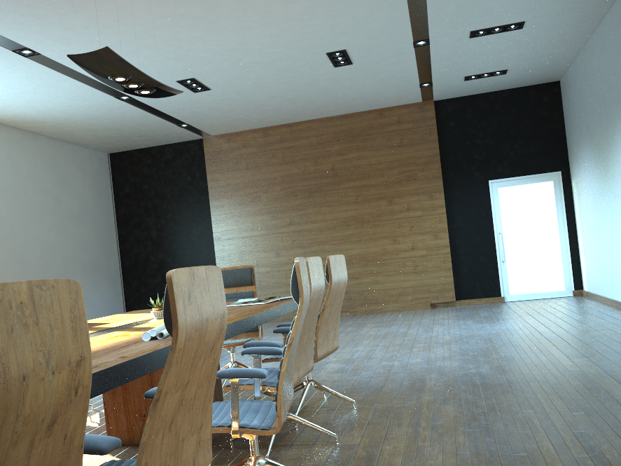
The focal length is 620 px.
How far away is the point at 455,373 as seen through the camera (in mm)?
5322

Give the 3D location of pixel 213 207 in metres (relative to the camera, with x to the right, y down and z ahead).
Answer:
(-1.88, -0.50, 12.06)

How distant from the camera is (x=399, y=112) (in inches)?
447

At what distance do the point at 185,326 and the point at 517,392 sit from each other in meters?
3.36

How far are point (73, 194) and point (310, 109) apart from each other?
458cm

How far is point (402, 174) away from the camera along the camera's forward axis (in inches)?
445

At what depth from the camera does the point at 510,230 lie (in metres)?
11.0

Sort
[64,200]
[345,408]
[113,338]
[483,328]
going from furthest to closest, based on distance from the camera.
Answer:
[64,200] > [483,328] > [345,408] > [113,338]

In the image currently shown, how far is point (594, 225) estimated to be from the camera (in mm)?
9489

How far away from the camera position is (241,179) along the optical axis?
12.0 meters

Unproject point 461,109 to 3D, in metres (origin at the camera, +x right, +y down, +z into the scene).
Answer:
(2.69, -2.19, 11.22)

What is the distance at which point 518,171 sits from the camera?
10998mm

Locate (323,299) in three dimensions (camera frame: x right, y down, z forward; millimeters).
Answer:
(247, 1245, 11572)

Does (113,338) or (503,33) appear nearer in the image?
(113,338)

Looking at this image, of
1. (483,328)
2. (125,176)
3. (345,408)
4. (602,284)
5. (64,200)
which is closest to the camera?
(345,408)

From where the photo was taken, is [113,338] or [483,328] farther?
[483,328]

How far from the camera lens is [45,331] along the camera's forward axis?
1.16m

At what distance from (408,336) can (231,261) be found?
494cm

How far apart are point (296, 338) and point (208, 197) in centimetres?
958

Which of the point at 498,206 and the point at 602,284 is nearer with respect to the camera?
the point at 602,284

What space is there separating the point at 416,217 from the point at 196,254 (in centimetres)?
433

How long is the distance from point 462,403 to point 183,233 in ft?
29.1

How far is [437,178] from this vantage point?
36.7 feet
